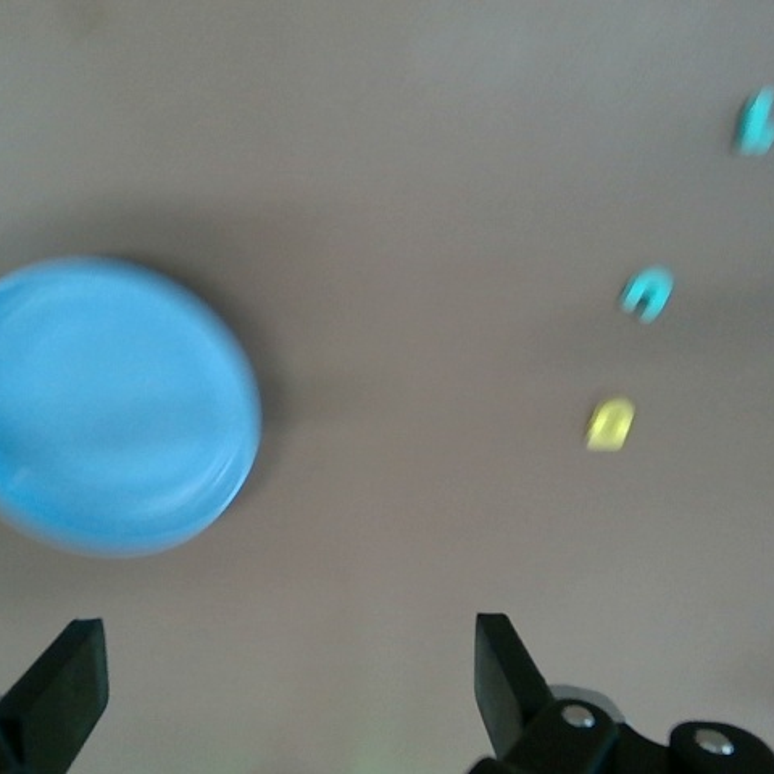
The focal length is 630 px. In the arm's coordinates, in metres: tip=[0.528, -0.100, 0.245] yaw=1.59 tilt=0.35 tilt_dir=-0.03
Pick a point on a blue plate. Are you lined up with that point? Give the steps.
Blue plate: at (97, 403)
Going straight down, the gripper lands at: (321, 323)
Error right in the picture ≈ -0.149 m
Error up in the picture ≈ -0.050 m
Picture right, in the arm's axes = (cos(yaw), sin(yaw)) = (cos(1.59), sin(1.59)) = (-0.019, 1.000)
Picture up, in the arm's axes = (-sin(yaw), cos(yaw)) = (-1.000, -0.019)
Move = error right × picture right + error up × picture up = -0.149 × (-0.019, 1.000) + (-0.050) × (-1.000, -0.019) = (0.053, -0.148) m
Goal = tip + move = (0.528, -0.100) + (0.053, -0.148) = (0.581, -0.248) m
Length of the move = √(0.053² + (-0.148)²) = 0.157 m
Lined up (within 0.02 m)? 0.157 ≥ 0.02, so no
